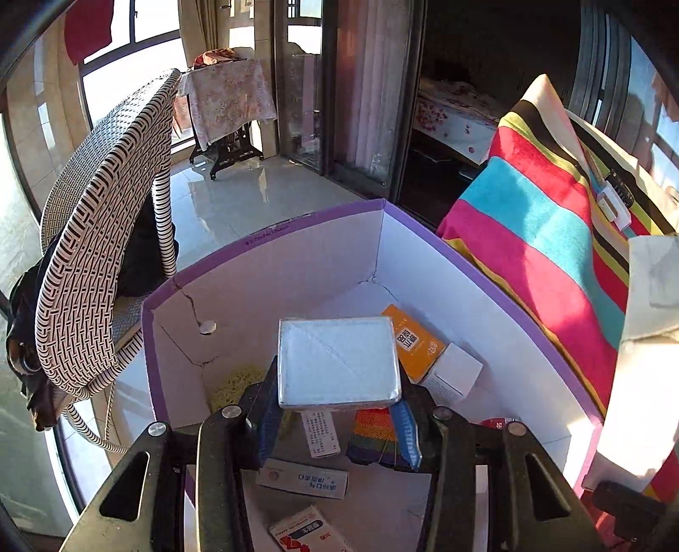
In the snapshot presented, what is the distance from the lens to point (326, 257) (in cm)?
25.5

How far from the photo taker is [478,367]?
0.21 m

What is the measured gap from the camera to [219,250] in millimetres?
188

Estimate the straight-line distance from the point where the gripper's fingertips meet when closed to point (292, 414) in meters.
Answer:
0.11

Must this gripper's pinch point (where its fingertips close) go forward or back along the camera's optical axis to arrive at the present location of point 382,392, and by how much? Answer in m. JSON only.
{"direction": "back", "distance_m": 0.045}

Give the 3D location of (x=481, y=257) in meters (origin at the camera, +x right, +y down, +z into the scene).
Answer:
(0.107, -0.027, 0.171)

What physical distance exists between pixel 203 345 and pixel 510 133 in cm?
37.1

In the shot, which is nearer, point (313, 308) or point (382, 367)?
point (382, 367)

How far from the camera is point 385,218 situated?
0.25 metres

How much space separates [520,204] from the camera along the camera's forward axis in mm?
160

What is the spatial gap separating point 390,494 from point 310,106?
162.0 cm

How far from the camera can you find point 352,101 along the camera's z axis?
107.2 centimetres

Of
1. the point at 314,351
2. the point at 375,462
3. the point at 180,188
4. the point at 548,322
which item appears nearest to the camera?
the point at 314,351

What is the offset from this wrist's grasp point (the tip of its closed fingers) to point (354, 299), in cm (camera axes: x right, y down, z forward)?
(2.2, -2.8, 16.8)

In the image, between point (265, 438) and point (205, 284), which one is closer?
point (265, 438)

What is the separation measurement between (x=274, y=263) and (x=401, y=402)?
0.565 ft

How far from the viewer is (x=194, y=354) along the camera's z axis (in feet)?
0.73

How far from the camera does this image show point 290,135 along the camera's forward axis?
4.831 ft

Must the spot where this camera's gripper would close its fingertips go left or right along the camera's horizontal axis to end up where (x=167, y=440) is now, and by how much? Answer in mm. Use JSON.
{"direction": "left", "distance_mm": 49}

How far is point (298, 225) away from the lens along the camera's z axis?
216 millimetres

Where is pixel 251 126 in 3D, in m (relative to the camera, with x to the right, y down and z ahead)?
(-0.536, -1.070, 1.367)

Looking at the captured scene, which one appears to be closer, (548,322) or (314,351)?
(314,351)

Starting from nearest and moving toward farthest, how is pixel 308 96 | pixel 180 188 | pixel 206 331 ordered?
pixel 206 331 < pixel 308 96 < pixel 180 188

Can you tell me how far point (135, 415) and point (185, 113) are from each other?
6.513 feet

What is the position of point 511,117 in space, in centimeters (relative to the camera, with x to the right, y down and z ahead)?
(19.8, -19.9, 19.5)

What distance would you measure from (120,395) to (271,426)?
1.00 metres

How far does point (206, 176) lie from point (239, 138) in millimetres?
352
